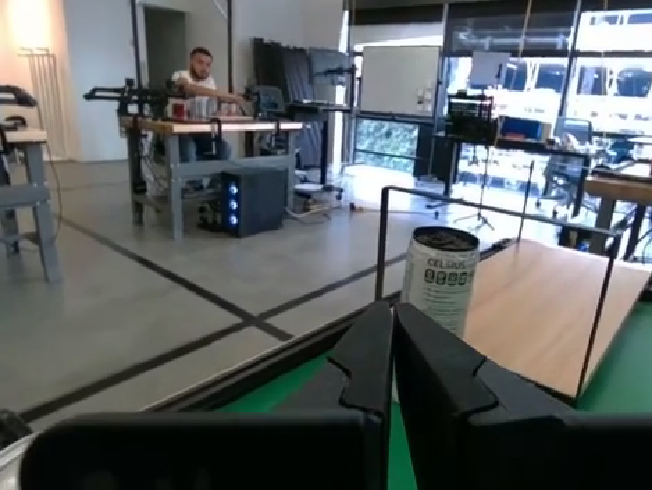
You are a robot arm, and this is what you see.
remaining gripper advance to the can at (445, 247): 23.0cm.
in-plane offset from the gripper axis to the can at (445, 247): 6.3cm to the right, 6.6cm down.
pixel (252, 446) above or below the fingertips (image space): Below.
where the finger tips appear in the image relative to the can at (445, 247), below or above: Below.
